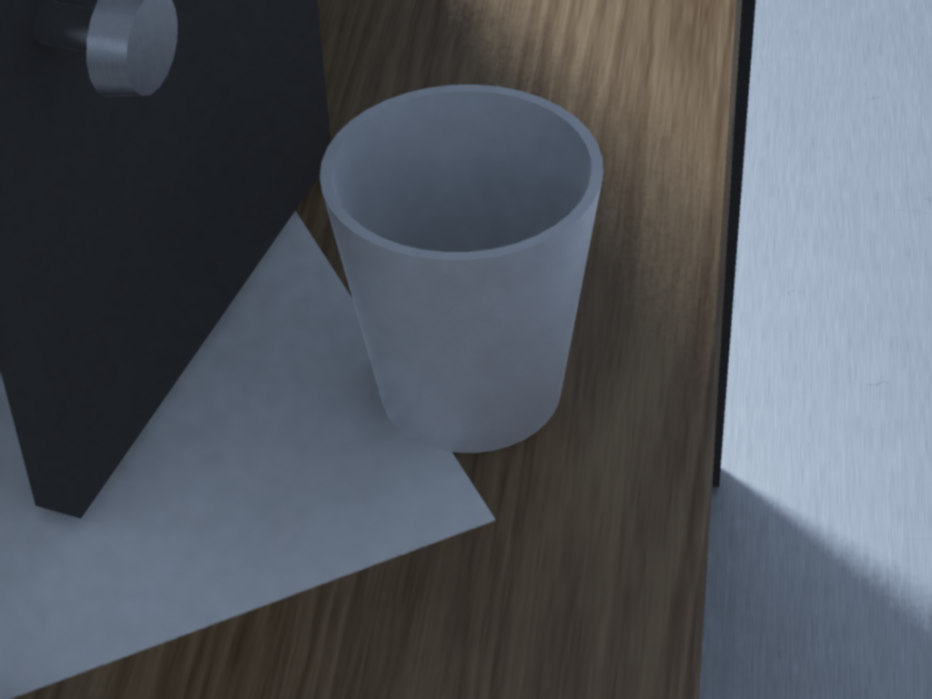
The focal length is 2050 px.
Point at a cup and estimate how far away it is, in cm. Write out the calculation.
Location: (473, 311)
Opposite edges: (410, 437), (478, 84)
Apparent size = √((478 - 410)² + (437 - 84)²) = 359 px
Actual size ≈ 9.9 cm
Distance from the camera = focal length · actual size / apparent size = 2050 · 9.9 / 359 = 56.5 cm
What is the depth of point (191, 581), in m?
0.535
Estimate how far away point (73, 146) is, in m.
0.498
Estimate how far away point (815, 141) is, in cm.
178.5
